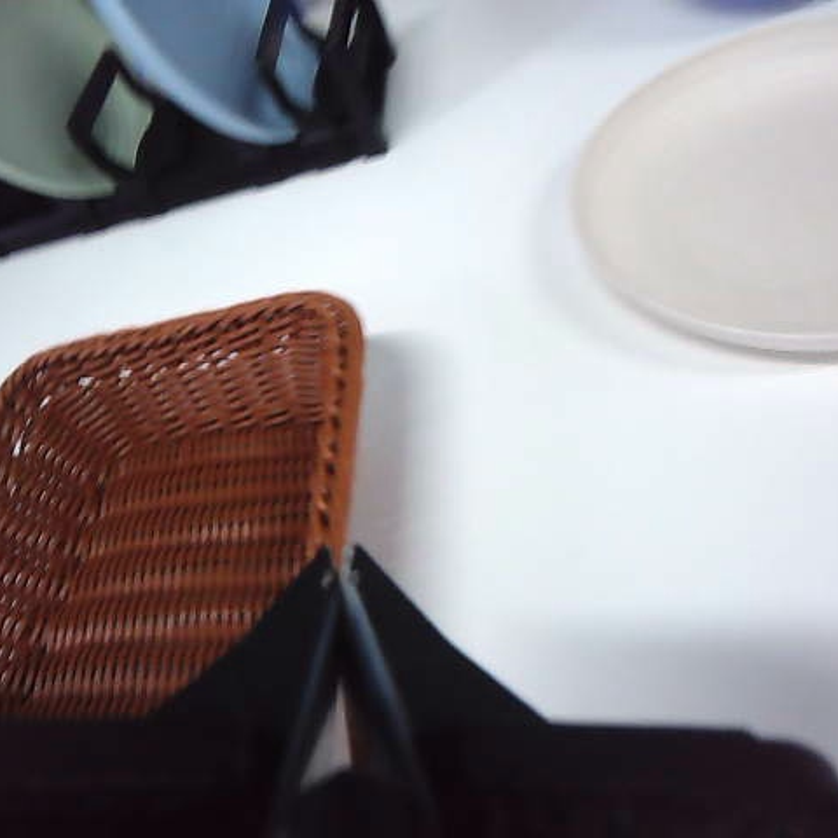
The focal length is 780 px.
Q: offset fingertips→the white plate at (749, 184), gripper frame, all three axes
Report lengths in cm. No need to be exact. Write numbers in words.
A: right: nineteen centimetres, up: four centimetres and forward: twenty-seven centimetres
